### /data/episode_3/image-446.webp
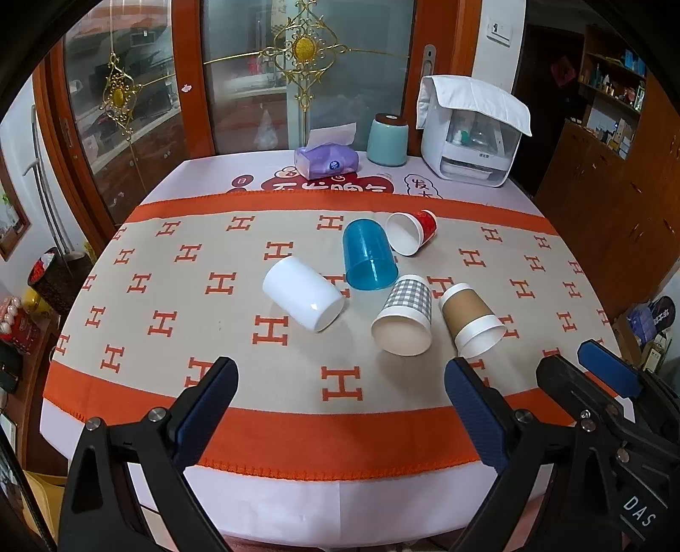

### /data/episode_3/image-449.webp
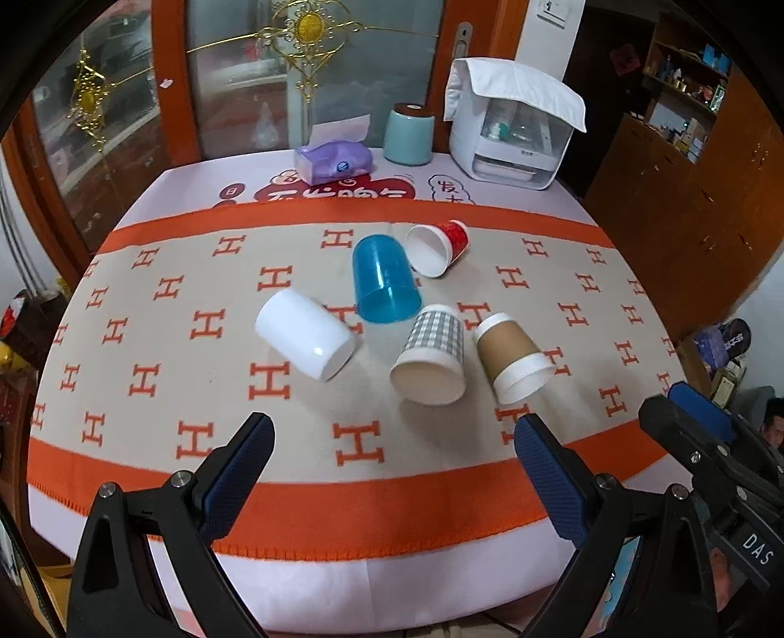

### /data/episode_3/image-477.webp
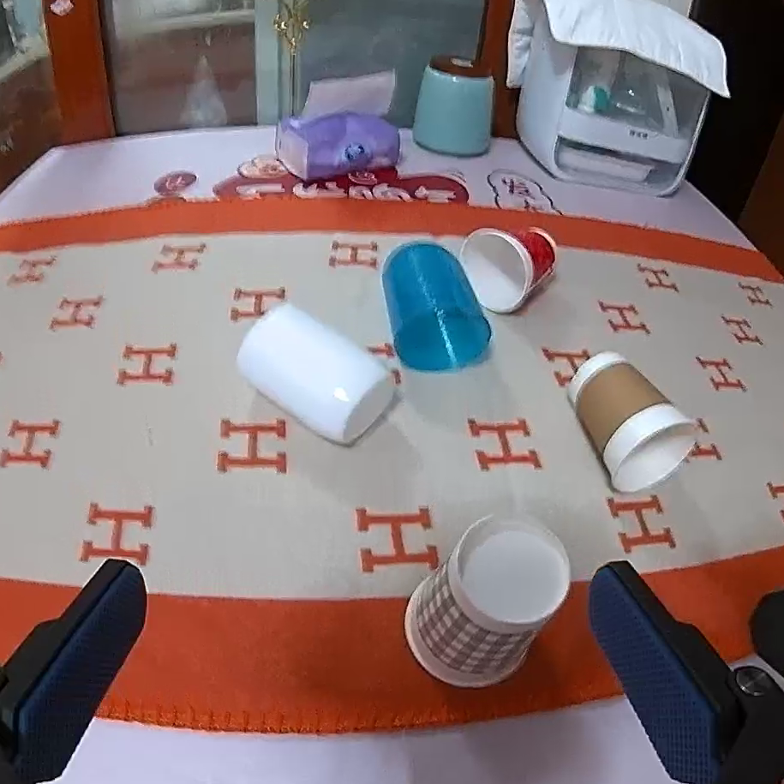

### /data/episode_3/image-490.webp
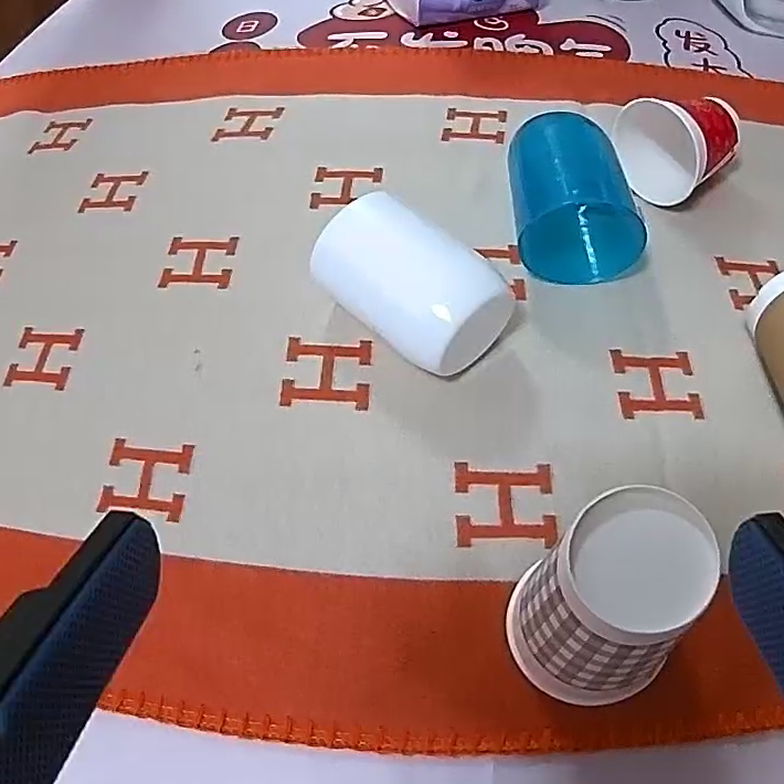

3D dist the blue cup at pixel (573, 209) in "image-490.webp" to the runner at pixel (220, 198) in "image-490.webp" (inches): 9.3
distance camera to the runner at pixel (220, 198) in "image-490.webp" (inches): 17.3
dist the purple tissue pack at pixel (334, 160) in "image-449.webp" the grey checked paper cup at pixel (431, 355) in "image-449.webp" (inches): 17.6
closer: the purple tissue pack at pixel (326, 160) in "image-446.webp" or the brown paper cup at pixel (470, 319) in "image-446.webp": brown paper cup
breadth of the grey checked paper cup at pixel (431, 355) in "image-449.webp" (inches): 2.4
